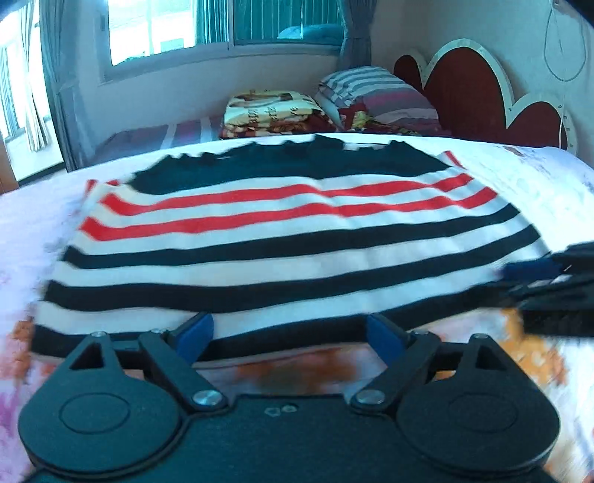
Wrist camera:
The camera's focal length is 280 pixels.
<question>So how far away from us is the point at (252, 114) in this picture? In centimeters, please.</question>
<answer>106.7 cm or so.</answer>
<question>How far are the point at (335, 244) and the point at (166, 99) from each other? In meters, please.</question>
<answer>The distance is about 1.692 m.</answer>
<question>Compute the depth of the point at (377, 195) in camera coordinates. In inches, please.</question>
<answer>Maybe 10.1 in.</answer>
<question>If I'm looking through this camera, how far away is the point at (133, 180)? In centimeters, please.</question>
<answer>It's 27.0 cm away.</answer>
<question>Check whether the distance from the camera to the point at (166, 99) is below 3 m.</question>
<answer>Yep.</answer>
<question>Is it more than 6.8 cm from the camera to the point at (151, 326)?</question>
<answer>Yep.</answer>
